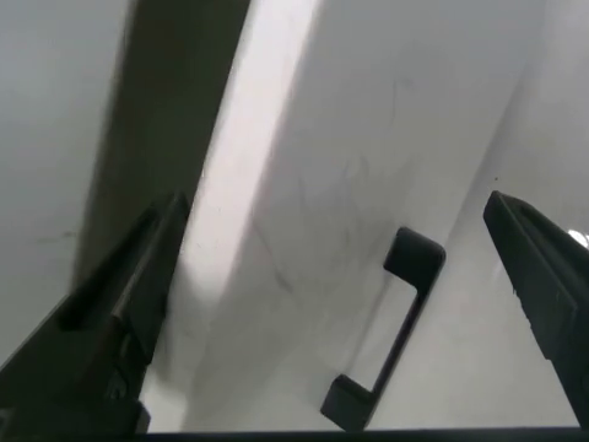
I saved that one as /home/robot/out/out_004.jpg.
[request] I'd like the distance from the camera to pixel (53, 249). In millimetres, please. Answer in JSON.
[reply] {"value_mm": 132}
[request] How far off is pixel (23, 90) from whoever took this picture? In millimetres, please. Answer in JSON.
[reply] {"value_mm": 109}
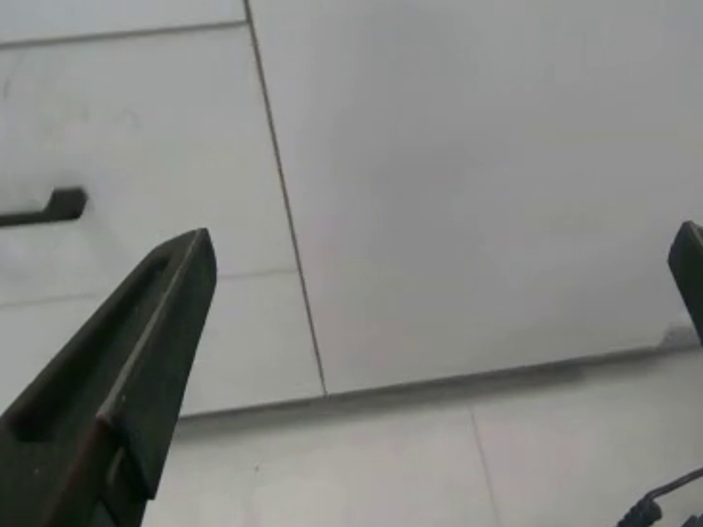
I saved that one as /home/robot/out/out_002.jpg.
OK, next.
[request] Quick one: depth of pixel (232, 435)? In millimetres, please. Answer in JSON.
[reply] {"value_mm": 770}
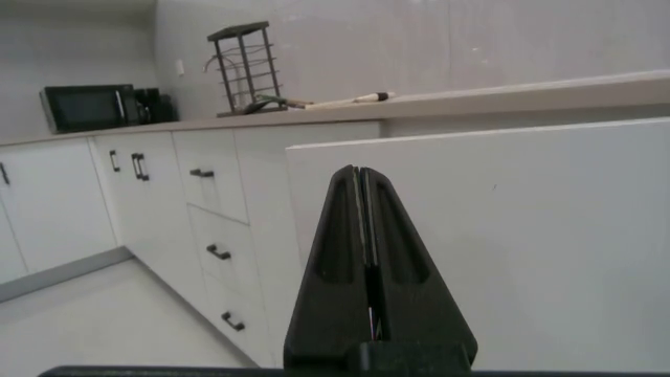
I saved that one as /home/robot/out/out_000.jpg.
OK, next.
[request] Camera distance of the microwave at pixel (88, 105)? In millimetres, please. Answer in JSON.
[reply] {"value_mm": 1947}
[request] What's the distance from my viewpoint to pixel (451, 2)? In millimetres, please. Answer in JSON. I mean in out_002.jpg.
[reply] {"value_mm": 361}
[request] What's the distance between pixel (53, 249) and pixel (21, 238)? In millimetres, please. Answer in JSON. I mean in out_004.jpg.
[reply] {"value_mm": 10}
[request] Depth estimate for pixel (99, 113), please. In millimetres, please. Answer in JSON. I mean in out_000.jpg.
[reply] {"value_mm": 1990}
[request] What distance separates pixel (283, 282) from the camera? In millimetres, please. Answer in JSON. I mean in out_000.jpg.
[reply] {"value_mm": 708}
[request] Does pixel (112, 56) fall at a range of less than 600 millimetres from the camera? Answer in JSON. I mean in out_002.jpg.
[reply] {"value": true}
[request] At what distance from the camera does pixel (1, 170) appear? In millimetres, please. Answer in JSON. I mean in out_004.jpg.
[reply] {"value_mm": 112}
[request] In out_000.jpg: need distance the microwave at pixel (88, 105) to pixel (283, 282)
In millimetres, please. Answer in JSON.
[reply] {"value_mm": 1925}
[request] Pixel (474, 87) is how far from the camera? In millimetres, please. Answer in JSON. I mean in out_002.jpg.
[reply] {"value_mm": 407}
